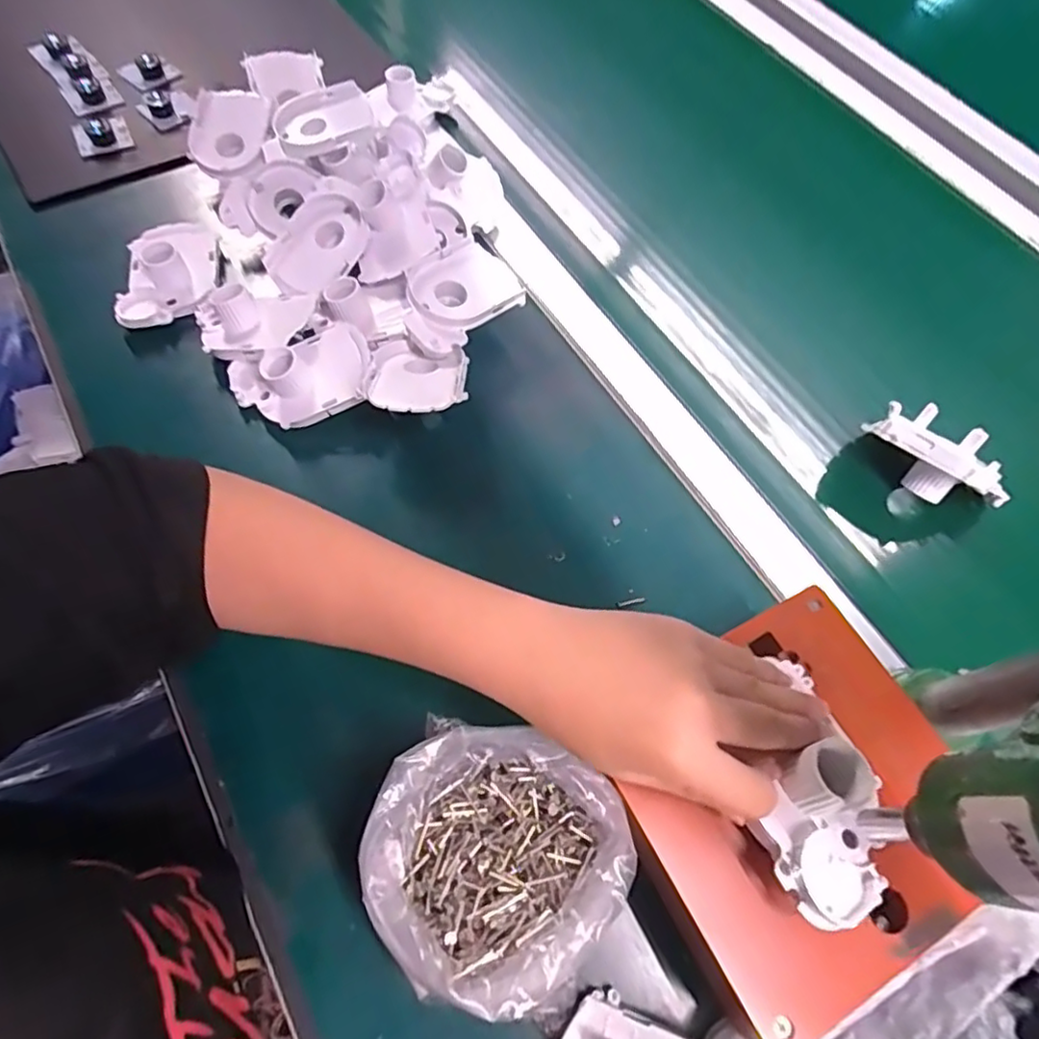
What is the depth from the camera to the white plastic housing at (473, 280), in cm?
46.9
